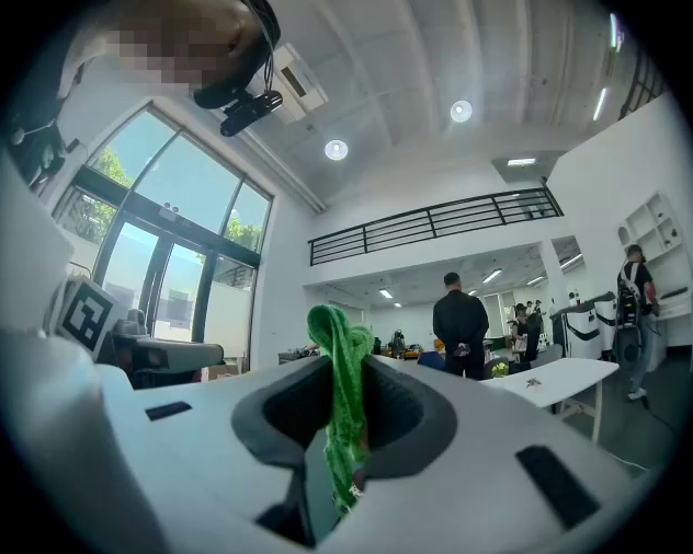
Point to the cloth. Return JSON.
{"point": [345, 397]}

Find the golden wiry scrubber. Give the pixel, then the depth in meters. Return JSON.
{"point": null, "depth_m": null}

